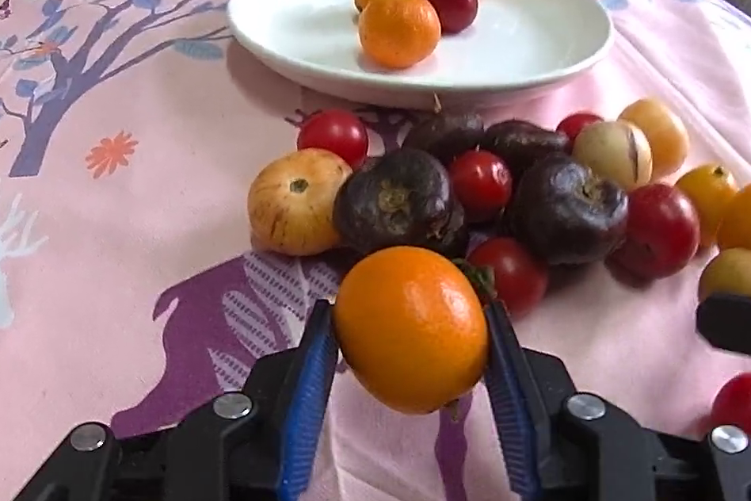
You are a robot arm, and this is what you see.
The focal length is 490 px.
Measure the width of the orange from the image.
It's about 3.4 cm across.

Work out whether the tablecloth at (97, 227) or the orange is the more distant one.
The tablecloth is further away.

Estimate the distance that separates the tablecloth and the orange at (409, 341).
Estimated: 17.1 cm.

